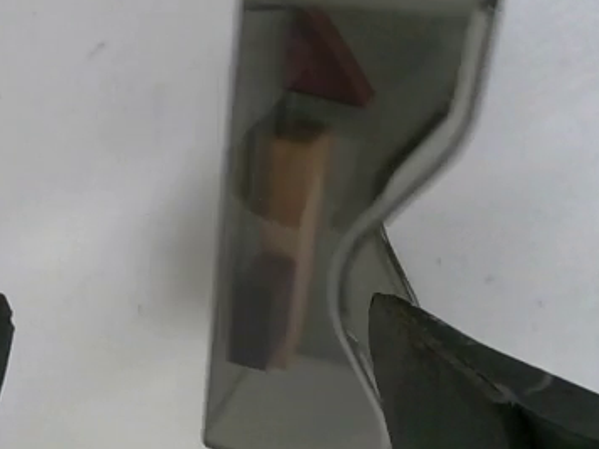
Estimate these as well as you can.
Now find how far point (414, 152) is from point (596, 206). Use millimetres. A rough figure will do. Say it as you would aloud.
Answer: sixty-five millimetres
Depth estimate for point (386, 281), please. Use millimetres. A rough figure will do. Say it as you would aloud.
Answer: two hundred sixty-eight millimetres
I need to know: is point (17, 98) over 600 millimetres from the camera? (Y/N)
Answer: N
